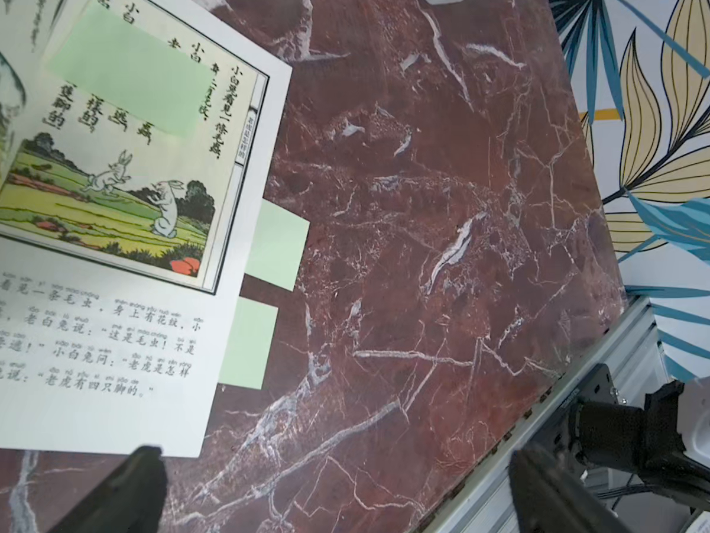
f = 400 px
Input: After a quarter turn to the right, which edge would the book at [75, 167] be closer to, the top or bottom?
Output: top
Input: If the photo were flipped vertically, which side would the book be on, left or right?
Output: left
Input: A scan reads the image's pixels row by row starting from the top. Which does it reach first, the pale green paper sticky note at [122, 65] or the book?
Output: the pale green paper sticky note
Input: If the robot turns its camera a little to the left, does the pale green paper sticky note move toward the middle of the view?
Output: yes
